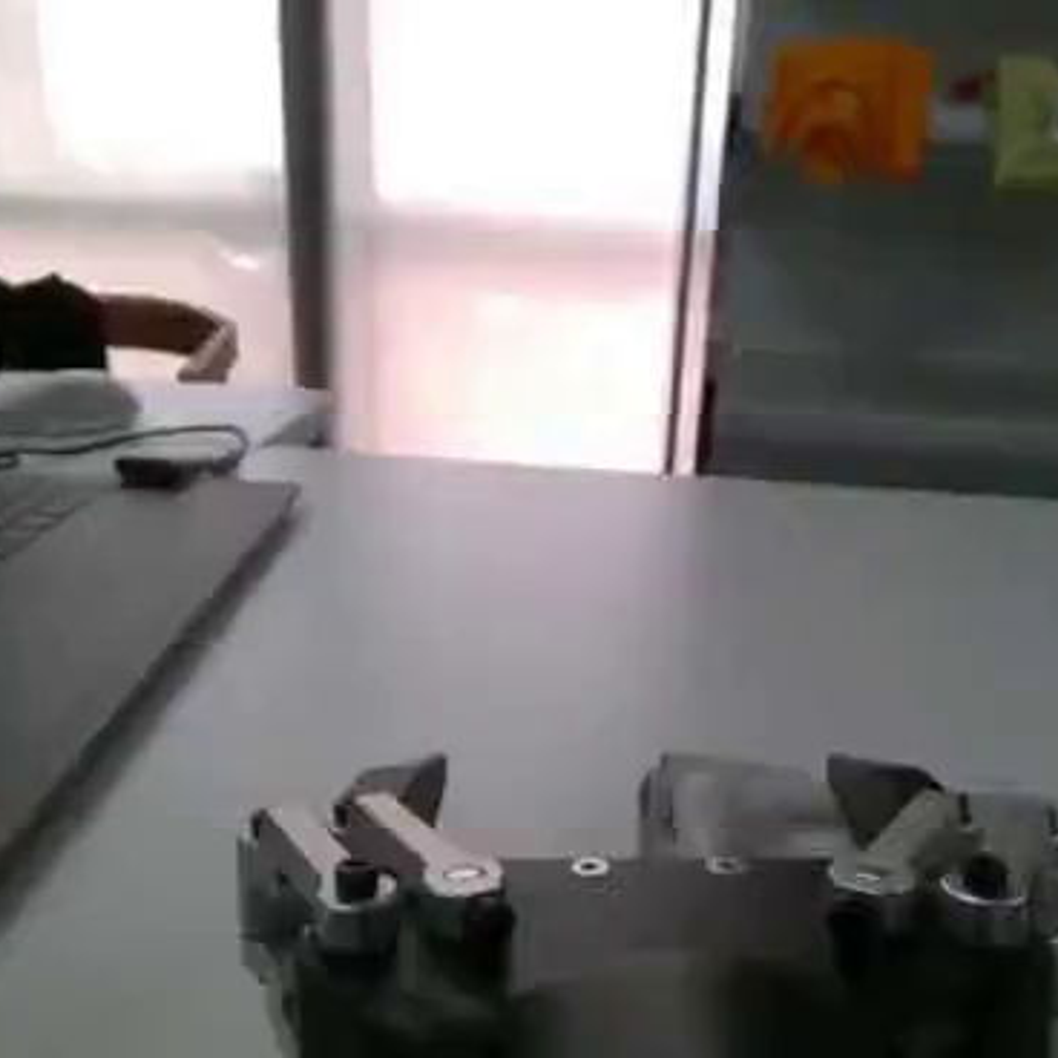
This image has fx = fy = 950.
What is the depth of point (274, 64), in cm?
167.5
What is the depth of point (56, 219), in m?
1.79
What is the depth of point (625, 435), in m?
1.81
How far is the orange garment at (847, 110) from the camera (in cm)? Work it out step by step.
Physical size: about 18.0 cm
Endpoints: (766, 110), (927, 110)
Size in the image = 927 - 766 = 161 px
Distance from the camera = focal length * physical size / size in the image = 950 * 18.0 / 161 = 106.2 cm
